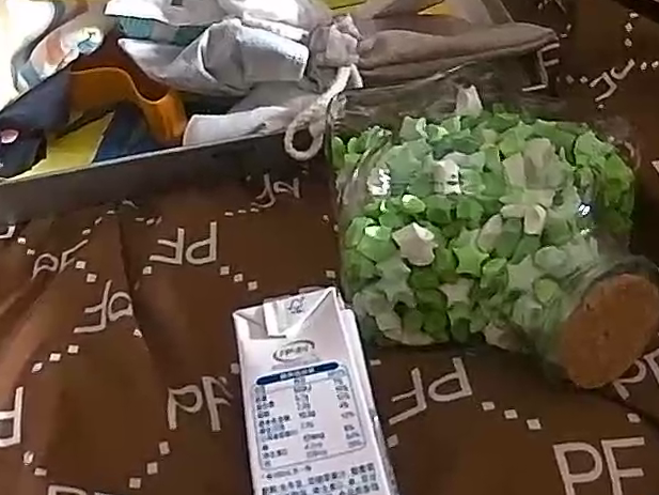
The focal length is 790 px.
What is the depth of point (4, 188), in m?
0.398
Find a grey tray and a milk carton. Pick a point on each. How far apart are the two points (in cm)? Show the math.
Grey tray: pixel (75, 198), depth ≈ 41.2 cm
Milk carton: pixel (320, 438), depth ≈ 24.0 cm
Difference across the image ≈ 18.2 cm
Depth difference = 41.2 − 24.0 = 17.2 cm
Total distance = √(difference across the image² + depth difference²) = √(18.2² + 17.2²) = 25.0 cm
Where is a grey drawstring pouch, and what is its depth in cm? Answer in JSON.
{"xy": [267, 48], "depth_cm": 39.9}
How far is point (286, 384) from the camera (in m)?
0.256
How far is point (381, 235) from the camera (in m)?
0.299
